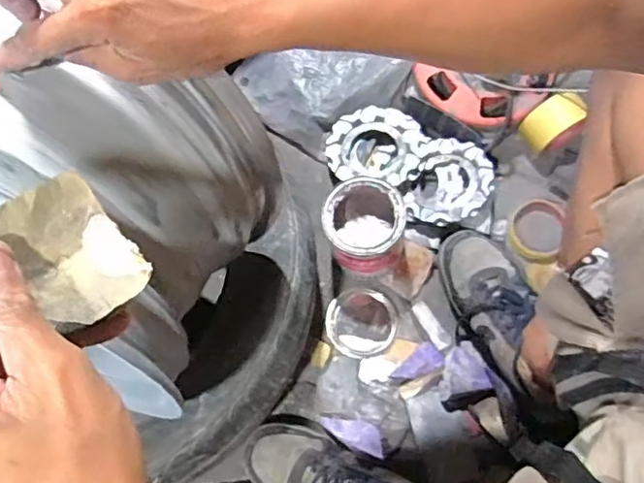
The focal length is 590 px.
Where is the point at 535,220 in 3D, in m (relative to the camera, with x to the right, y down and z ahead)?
(0.311, -0.030, 0.850)

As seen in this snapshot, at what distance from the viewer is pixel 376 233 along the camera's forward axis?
0.769 m

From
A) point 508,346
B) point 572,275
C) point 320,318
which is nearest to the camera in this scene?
point 572,275

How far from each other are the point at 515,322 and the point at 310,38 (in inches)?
19.25

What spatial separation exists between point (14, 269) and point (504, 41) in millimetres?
302

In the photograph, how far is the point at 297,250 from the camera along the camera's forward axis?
2.211 feet

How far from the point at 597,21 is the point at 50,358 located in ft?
1.096

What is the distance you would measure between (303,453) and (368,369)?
0.492 feet

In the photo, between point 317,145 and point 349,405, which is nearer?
point 349,405

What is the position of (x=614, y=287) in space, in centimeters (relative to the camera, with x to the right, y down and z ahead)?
(26.1, 4.1, 52.4)

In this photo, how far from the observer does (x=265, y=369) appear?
63.1 cm

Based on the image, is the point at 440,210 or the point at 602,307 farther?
the point at 440,210

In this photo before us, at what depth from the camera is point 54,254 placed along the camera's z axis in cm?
25.9

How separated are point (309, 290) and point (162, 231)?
269 mm

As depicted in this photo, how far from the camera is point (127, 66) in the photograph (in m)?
0.355

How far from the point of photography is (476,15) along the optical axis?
0.357 meters

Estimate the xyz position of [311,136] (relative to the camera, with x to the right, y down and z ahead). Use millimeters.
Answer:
(-15, -158, 877)

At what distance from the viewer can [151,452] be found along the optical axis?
59.2 cm

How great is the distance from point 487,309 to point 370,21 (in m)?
0.478

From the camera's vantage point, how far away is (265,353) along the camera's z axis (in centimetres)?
63.4

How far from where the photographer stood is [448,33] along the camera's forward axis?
36.6cm

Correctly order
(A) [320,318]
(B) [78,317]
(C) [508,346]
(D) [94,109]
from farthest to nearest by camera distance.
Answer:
(A) [320,318] > (C) [508,346] > (D) [94,109] > (B) [78,317]

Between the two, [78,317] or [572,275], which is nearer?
[78,317]
